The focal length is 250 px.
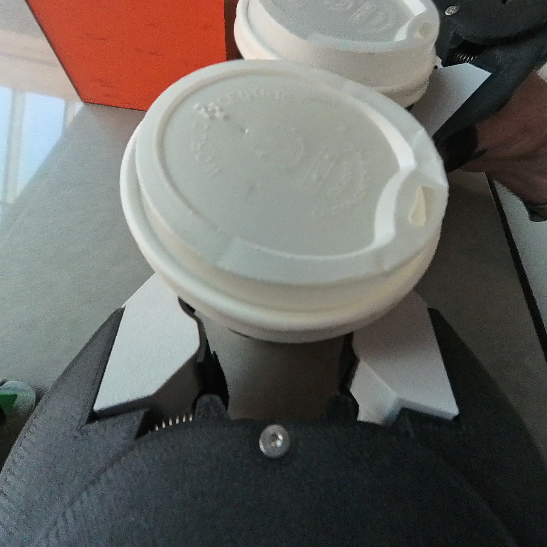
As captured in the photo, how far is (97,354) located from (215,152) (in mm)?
65

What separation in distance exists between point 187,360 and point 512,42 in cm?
20.4

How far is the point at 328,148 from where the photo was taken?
65 millimetres

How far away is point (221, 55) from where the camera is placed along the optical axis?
0.607 ft

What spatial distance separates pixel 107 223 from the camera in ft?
0.58

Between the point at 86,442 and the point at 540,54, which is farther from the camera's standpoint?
the point at 540,54

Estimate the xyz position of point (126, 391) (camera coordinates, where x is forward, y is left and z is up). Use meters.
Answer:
(0.063, 0.036, -0.029)

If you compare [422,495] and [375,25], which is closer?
[422,495]

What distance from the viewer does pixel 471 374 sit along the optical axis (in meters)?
0.07

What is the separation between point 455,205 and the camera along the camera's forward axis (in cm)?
22.6

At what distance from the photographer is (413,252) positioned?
0.180ft

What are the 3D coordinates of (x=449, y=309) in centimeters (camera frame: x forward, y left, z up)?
(18.4, -13.1, -2.6)

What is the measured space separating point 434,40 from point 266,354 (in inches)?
6.68

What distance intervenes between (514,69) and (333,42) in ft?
0.33

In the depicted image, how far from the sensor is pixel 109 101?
21.7 cm

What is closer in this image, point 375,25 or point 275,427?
point 275,427

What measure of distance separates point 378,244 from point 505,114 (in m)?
0.18

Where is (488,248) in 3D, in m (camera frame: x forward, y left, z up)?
(0.211, -0.186, 0.023)

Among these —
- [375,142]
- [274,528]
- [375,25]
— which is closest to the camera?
[274,528]

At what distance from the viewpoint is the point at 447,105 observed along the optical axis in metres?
0.12

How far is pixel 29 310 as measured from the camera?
148 millimetres

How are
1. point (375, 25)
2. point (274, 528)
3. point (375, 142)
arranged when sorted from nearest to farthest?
point (274, 528)
point (375, 142)
point (375, 25)
